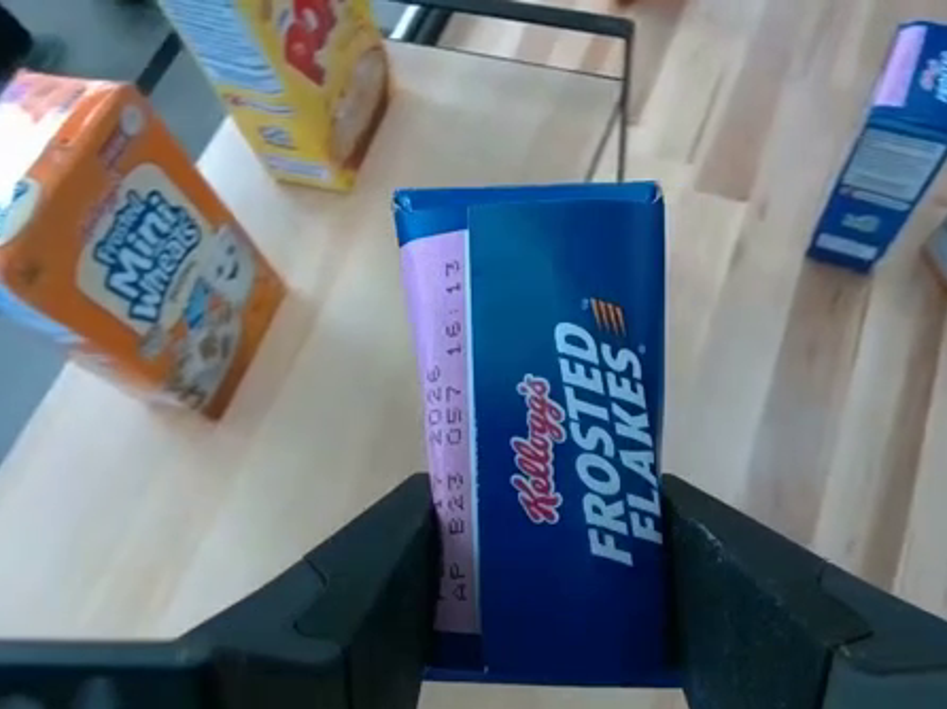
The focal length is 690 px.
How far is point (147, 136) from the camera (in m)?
0.224
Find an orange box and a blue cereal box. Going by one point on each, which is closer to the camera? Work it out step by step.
Orange box: at (71, 221), depth ~ 20.5 cm
Blue cereal box: at (534, 262), depth ~ 9.3 cm
Depths: 9.3 < 20.5
Closer: blue cereal box
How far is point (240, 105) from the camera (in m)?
0.292
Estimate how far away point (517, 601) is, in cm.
9.0
